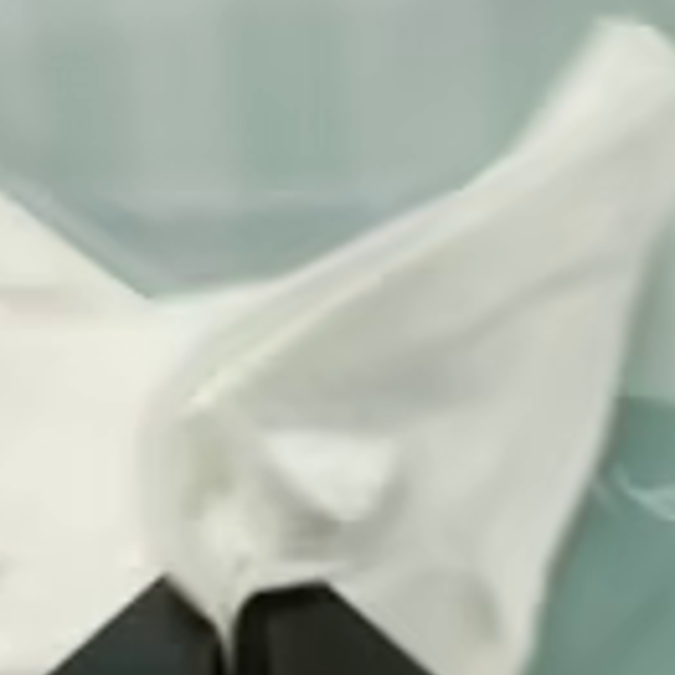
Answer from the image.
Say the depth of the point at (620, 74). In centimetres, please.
23.0

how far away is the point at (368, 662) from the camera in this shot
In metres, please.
0.142

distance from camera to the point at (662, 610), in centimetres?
26.0

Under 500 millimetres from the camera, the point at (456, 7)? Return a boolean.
True

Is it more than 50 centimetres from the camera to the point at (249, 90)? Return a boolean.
False

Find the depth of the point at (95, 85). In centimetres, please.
32.7

